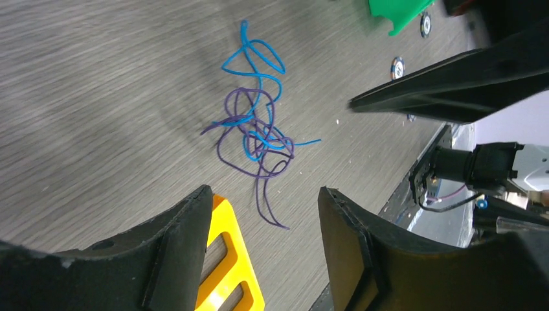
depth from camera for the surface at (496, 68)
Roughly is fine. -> 0.13m
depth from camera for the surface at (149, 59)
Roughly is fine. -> 0.18m
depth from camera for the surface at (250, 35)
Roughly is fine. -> 0.23m
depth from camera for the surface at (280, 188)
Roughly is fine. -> 0.28m
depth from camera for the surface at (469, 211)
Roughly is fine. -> 0.89m
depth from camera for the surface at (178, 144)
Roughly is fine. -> 0.20m
